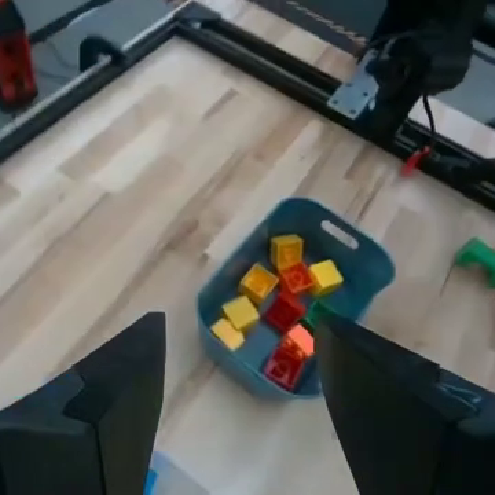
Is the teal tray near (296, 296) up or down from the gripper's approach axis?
Down.
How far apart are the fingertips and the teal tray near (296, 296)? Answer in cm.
40.8 centimetres.
